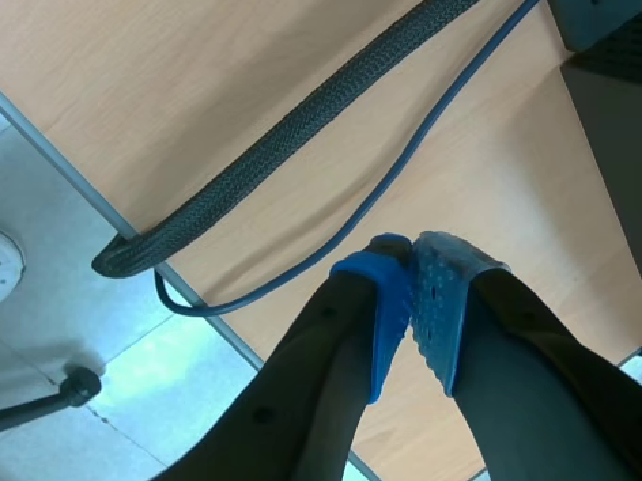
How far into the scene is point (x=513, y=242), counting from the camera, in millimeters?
315
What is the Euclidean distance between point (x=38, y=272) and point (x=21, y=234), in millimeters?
75
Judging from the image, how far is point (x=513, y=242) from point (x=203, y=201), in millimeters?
183
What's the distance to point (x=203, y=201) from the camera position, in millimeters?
252
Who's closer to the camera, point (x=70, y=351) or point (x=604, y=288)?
point (x=604, y=288)
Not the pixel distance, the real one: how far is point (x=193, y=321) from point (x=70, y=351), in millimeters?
234
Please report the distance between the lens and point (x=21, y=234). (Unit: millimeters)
945
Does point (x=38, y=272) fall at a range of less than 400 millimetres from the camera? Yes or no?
No
